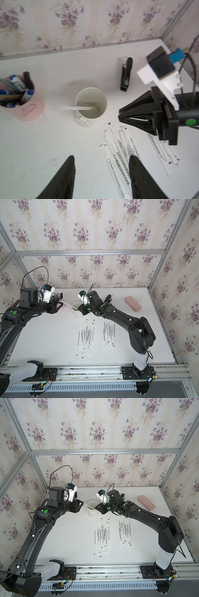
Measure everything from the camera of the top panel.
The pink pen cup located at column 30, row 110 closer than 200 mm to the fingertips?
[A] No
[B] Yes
A

